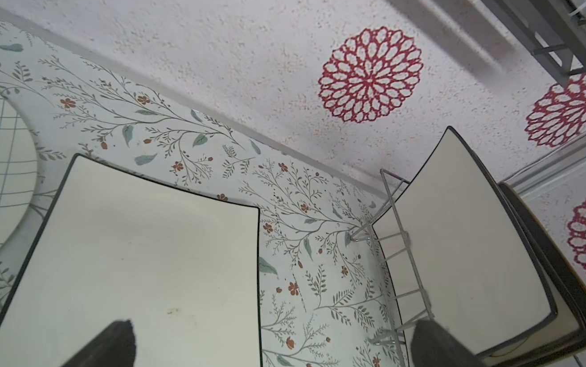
Question: Judging from the image, how far is the surface at (250, 47) from the surface at (375, 357)? Answer in inches.
Answer: Approx. 17.6in.

Question: Please tell me the depth of the surface at (505, 77) as seen from the camera. Answer in inches.
Answer: Approx. 20.7in.

Question: From where the camera is, is the surface at (233, 227) the more distant one compared to the surface at (250, 47)?
Answer: No.

